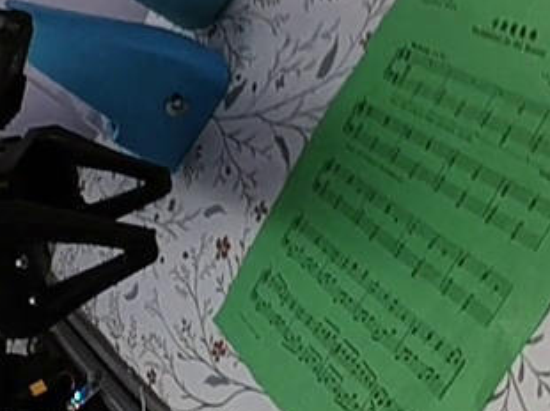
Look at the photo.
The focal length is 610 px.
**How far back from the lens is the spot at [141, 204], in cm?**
33.9 cm

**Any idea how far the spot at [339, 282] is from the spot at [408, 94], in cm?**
12.1 cm

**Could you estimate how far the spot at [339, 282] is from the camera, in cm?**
35.5 cm

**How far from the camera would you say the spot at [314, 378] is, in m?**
0.347 m

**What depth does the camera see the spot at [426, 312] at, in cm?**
30.3 cm

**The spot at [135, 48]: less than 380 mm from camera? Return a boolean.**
false

